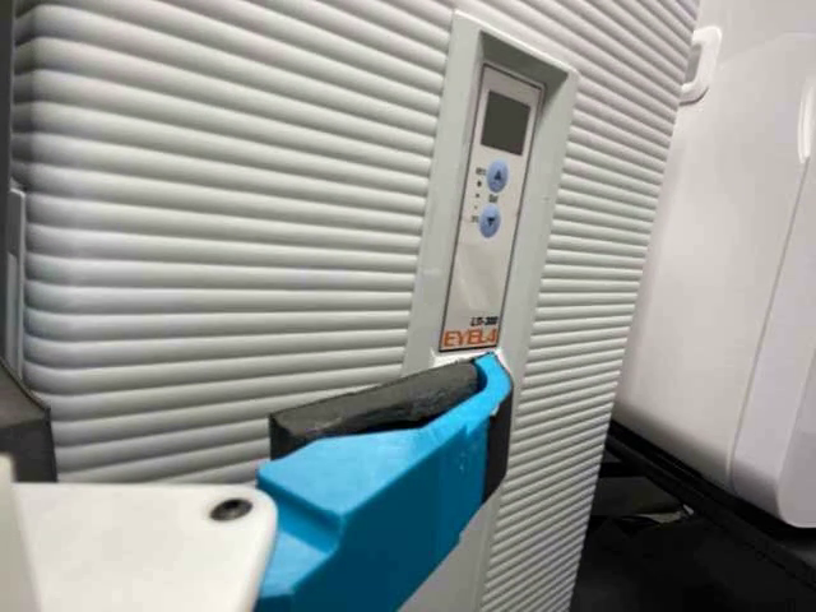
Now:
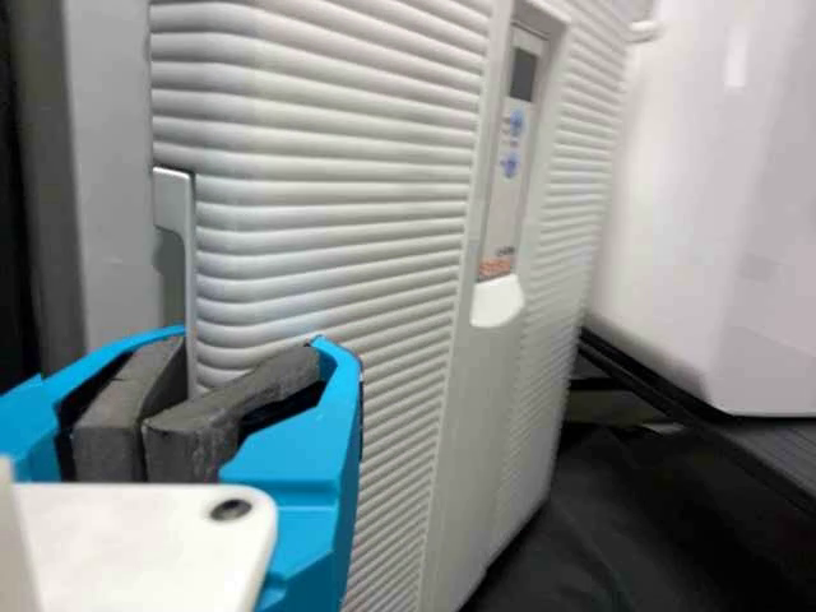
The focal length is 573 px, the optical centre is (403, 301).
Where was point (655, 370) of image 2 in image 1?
[704, 473]
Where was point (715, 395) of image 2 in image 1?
[785, 509]
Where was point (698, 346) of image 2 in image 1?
[764, 450]
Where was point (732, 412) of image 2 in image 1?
[801, 525]
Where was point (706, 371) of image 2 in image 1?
[775, 481]
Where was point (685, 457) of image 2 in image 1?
[695, 553]
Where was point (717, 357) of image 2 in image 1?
[788, 465]
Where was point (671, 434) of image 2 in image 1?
[671, 522]
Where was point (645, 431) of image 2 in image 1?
[648, 521]
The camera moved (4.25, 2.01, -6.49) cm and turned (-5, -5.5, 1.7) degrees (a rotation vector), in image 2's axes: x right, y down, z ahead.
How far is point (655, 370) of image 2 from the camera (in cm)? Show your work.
Match in image 1: (704, 473)
Lens distortion: small
With the camera's turn undone = (704, 473) rotated by (5, 5.5, -1.7) degrees = (775, 418)
Disparity in x = 775 - 655 = 120 px
Pixels from centre = 775 - 403 = 372 px
Depth = (focal length × move right - pixels from centre × move ahead) / disparity = (573 × 4.25 - 372 × (-6.49)) / 120 = (2435.25 - (-2414.28)) / 120 = 4849.53 / 120 = 40.4 cm
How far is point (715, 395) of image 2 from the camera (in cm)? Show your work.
Match in image 1: (785, 509)
Lens distortion: small
With the camera's turn undone = (785, 509) rotated by (5, 5.5, -1.7) degrees = (864, 454)
Disparity in x = 864 - 715 = 149 px
Pixels from centre = 864 - 403 = 461 px
Depth = (focal length × move right - pixels from centre × move ahead) / disparity = (573 × 4.25 - 461 × (-6.49)) / 149 = (2435.25 - (-2991.89)) / 149 = 5427.14 / 149 = 36.4 cm
